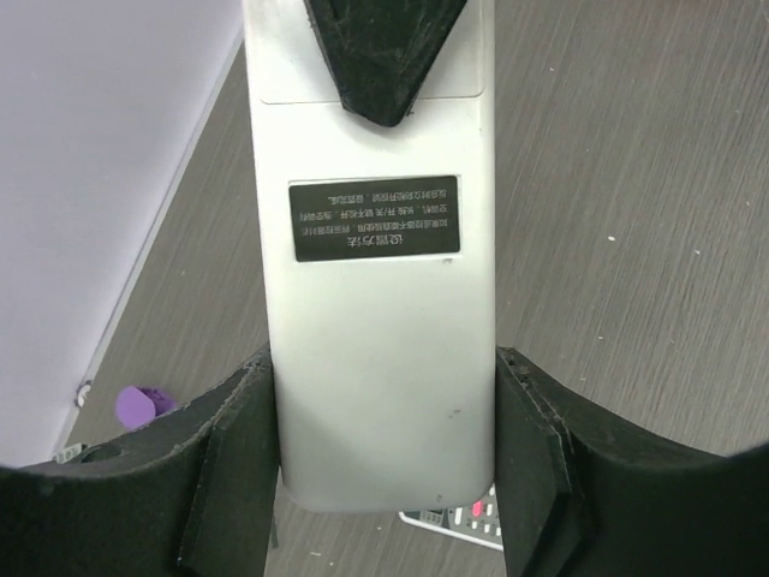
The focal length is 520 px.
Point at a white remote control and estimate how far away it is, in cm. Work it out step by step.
Pixel: (375, 195)
Edge pixels: (262, 256), (493, 254)
Apparent span = √((493 − 262)² + (256 − 254)²) = 231 px
Actual span ≈ 5.3 cm
Distance from the camera = focal length × actual span / apparent span = 520 × 5.3 / 231 = 11.9 cm
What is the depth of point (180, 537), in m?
0.07
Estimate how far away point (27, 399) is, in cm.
60.3
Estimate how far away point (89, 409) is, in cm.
62.0
